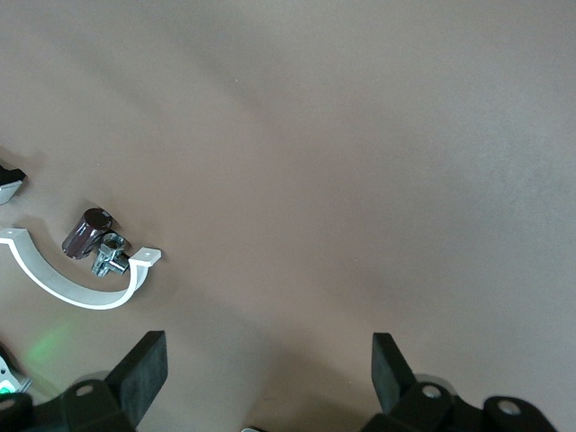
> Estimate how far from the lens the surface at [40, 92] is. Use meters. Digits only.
0.324
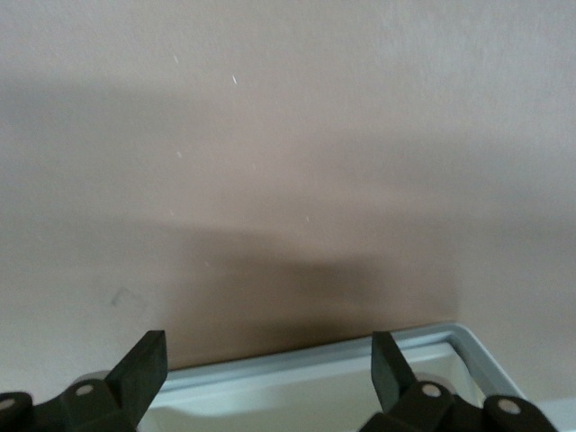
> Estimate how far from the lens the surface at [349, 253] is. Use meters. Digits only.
0.258
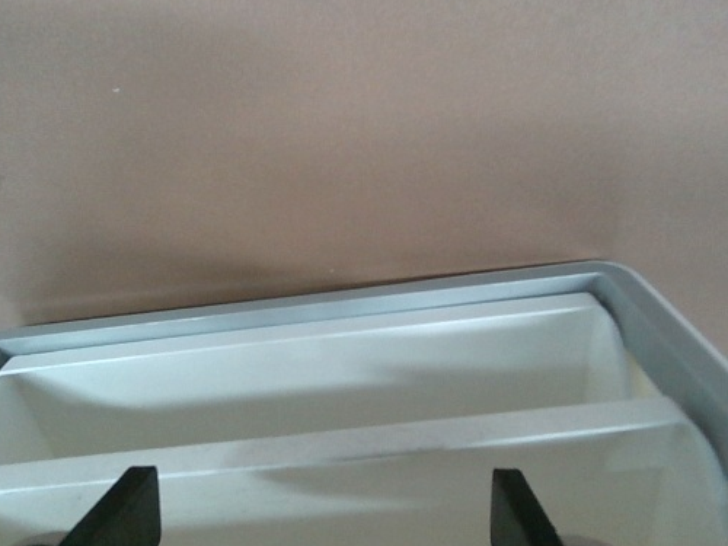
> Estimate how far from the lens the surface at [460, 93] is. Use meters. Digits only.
0.208
